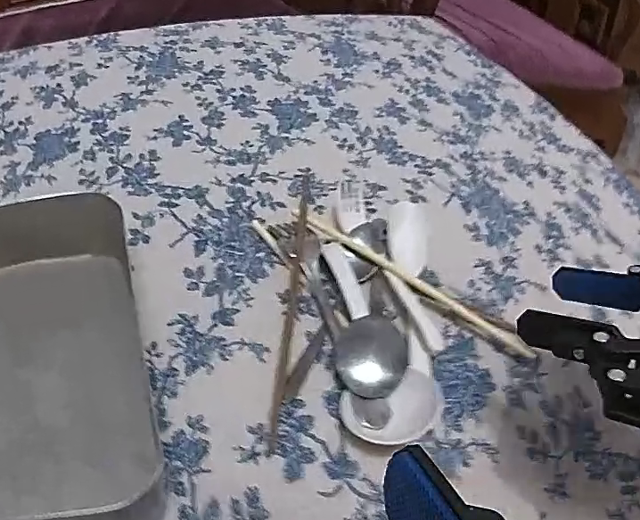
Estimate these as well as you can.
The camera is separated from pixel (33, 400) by 26.8 cm.
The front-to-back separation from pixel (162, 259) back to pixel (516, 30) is 81.8 cm.
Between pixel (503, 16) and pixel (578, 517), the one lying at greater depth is pixel (503, 16).
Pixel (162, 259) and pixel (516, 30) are 115.3 cm apart.
